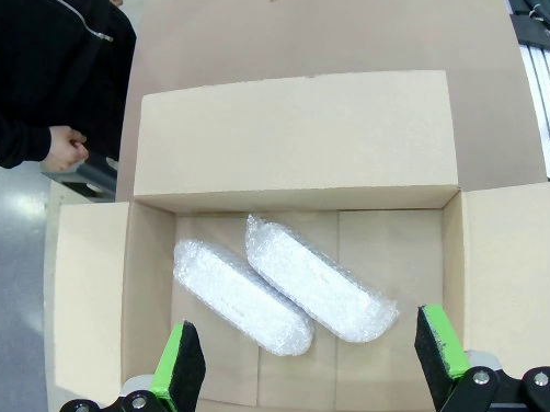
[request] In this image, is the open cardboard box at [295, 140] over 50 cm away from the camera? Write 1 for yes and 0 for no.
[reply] 0
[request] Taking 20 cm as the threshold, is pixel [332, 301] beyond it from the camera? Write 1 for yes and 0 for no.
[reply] 1
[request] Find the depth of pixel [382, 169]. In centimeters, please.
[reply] 36.8 cm
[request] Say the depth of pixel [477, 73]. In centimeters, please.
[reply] 46.7 cm
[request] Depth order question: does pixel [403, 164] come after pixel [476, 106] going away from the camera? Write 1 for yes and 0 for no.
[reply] 0
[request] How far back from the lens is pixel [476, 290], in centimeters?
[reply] 32.8 cm
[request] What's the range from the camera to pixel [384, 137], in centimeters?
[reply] 37.2 cm
